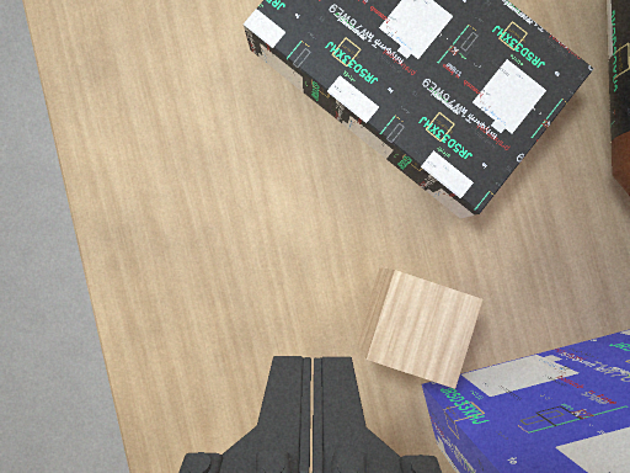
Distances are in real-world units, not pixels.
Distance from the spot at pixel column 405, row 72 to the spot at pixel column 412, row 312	4.6 inches
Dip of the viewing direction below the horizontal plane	87°
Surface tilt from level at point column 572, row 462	90°
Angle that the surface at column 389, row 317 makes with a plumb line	90°
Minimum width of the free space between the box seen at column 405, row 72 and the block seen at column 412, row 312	1.6 inches
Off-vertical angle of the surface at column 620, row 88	7°
